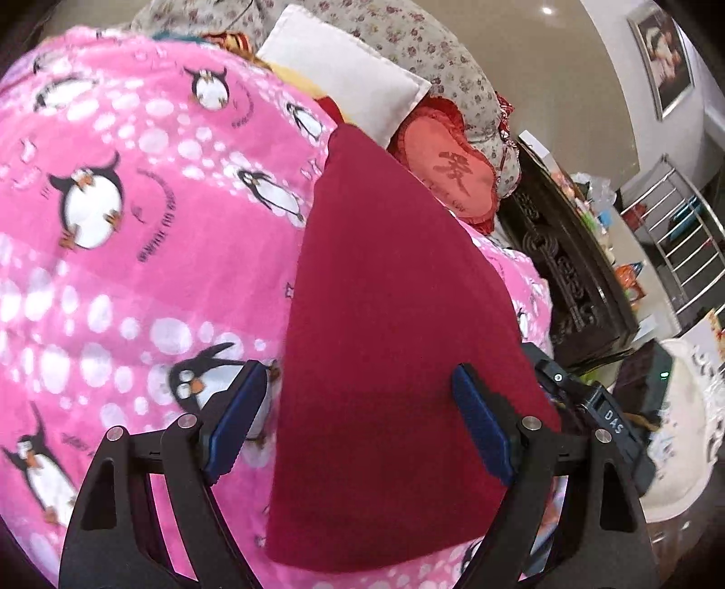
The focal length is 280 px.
What's the camera-distance offset of point (289, 219) beyond point (289, 480)? A rough figure will do. Answer in a sentence. Answer: The additional distance from the camera to point (289, 219), beyond point (289, 480), is 0.06m.
What distance separates point (574, 184) from the camera? A rough figure will do. Answer in a sentence. Answer: Point (574, 184) has a depth from the camera of 0.96m.
I'd like the distance from the camera to point (370, 473). A rough figure will do. Answer in a sentence. Answer: Point (370, 473) sits 0.10m from the camera.
Report the depth value at point (368, 244). A rough figure will do. Answer in a sentence. Answer: The distance from the camera to point (368, 244) is 0.15m.
What is the true 3D distance from point (289, 219) to point (289, 480)? A rough figure will do. Answer in a sentence. Answer: The Euclidean distance from point (289, 219) to point (289, 480) measures 0.14m.
In this image, is point (558, 314) over 0.36m away from the camera? Reply YES or NO. Answer: YES
What distance separates point (140, 426) from the camera? A rough figure will do. Answer in a sentence. Answer: From the lens, point (140, 426) is about 0.08m away.
